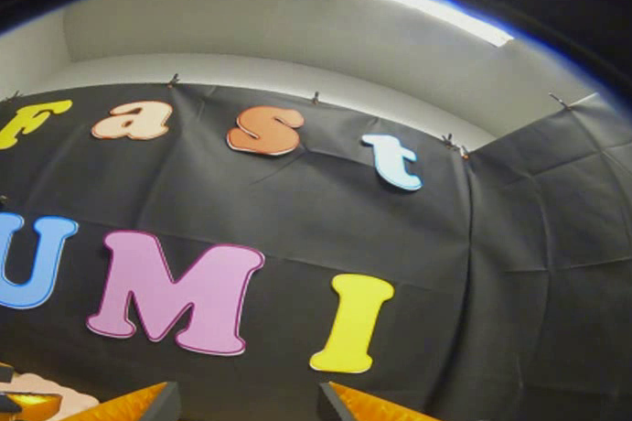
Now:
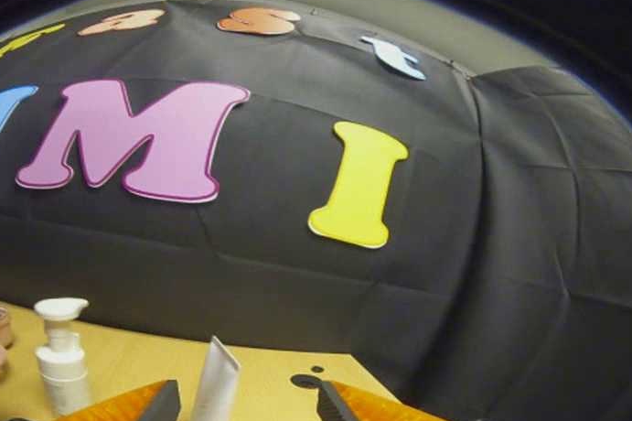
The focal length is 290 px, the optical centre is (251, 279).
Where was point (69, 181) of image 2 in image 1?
[133, 334]
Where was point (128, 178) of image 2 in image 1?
[179, 337]
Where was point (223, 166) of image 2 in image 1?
[246, 324]
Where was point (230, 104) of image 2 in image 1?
[250, 272]
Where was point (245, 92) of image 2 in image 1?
[260, 257]
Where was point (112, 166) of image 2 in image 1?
[165, 326]
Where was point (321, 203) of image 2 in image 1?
[320, 348]
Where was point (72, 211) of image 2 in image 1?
[136, 354]
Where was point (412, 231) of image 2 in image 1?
[393, 354]
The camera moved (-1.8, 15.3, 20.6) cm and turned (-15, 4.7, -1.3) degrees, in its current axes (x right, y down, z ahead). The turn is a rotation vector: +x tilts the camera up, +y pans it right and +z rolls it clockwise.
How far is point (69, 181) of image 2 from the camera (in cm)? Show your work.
Match in image 1: (133, 334)
Lens distortion: too large to triangulate
Depth by eye ≈ 39.0 cm
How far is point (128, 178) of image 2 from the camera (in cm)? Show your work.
Match in image 1: (179, 337)
Lens distortion: too large to triangulate
Depth by eye ≈ 40.8 cm
